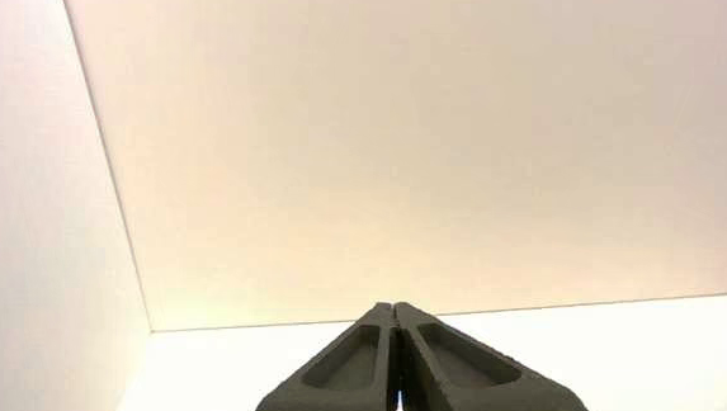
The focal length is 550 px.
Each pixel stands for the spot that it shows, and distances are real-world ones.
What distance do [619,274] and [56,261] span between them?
637 millimetres

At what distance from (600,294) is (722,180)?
0.635ft

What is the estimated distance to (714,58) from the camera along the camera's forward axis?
1.926 feet

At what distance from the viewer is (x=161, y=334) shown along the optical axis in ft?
2.317

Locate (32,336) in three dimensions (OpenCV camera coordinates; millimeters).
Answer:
(-279, 111, 451)

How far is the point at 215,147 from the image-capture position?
0.611 metres

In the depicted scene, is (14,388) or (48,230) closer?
(14,388)

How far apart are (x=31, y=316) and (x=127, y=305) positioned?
19.1 centimetres

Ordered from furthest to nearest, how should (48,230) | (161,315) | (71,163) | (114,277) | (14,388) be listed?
1. (161,315)
2. (114,277)
3. (71,163)
4. (48,230)
5. (14,388)

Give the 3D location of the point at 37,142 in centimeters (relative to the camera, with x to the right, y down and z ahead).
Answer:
(-29.0, -5.6, 48.4)

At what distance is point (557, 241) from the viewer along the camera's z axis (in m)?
0.671

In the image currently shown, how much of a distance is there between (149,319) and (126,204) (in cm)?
16.1

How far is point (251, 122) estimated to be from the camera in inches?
23.66

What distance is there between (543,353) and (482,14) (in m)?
0.379

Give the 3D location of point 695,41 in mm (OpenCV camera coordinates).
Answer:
(346, -171, 578)

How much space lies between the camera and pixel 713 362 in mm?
592

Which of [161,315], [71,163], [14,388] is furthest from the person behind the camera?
[161,315]

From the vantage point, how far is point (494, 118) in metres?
0.606

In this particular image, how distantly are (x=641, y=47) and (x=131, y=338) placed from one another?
65.5 centimetres

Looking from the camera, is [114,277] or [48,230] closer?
[48,230]

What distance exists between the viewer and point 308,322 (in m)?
0.709

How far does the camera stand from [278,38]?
0.567 meters
